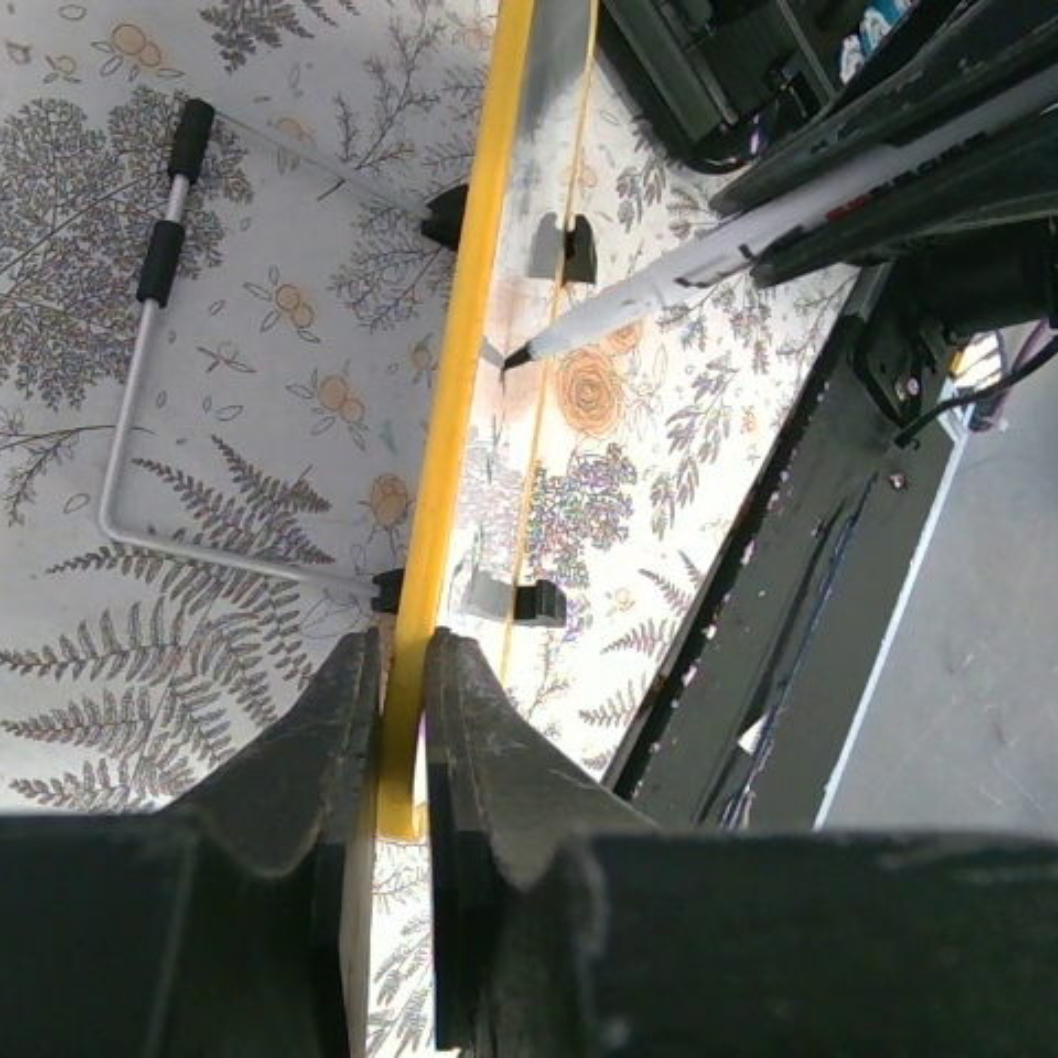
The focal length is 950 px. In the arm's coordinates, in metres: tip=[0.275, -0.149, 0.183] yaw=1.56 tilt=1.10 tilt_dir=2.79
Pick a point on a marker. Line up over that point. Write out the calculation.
Marker: at (666, 285)
Spot straight below the gripper: (110, 657)
Gap right in the image: about 0.058 m
Gap up in the image: about 0.075 m
Image right, in the arm's axes = (cos(yaw), sin(yaw)) = (cos(1.56), sin(1.56)) = (0.011, 1.000)
Image up, in the arm's axes = (-sin(yaw), cos(yaw)) = (-1.000, 0.011)
Move = gap right * image right + gap up * image up = 0.058 * (0.011, 1.000) + 0.075 * (-1.000, 0.011) = (-0.074, 0.059) m
New position = tip + move = (0.275, -0.149) + (-0.074, 0.059) = (0.201, -0.090) m
Length of the move = sqrt((-0.074)^2 + 0.059^2) = 0.095 m
Lined up already (within 0.02 m)? 0.095 >= 0.02, so no
